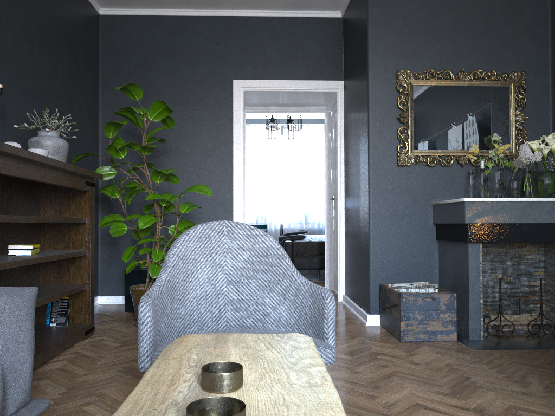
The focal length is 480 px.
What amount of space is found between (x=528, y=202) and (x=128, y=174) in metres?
2.96

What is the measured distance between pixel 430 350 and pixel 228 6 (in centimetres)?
377

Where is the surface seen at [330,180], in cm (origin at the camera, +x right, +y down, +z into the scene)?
(65, -43, 587)

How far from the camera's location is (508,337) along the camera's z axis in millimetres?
3352

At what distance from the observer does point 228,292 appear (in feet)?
5.91

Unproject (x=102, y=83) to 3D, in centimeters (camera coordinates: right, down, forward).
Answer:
(-179, -135, 490)

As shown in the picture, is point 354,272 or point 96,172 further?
point 354,272

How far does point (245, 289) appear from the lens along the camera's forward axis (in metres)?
1.81

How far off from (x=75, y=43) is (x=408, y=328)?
366 centimetres

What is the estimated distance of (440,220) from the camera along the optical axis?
369cm

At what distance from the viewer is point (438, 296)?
10.6ft

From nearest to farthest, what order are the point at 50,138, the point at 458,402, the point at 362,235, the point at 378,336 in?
the point at 458,402 < the point at 50,138 < the point at 378,336 < the point at 362,235

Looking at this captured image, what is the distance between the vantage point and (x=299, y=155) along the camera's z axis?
9.49 meters

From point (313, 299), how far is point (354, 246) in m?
2.81

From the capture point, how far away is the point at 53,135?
3.10 meters

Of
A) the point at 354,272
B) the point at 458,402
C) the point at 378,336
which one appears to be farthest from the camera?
the point at 354,272

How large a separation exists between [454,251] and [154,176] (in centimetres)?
235

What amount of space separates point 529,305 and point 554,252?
0.47 meters

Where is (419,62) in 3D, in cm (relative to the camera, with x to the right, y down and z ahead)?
(114, -124, 386)

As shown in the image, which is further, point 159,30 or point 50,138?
point 159,30

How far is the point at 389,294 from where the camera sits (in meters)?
3.51

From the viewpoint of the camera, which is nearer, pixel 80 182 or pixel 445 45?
pixel 80 182

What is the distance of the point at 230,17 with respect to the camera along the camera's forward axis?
495 centimetres
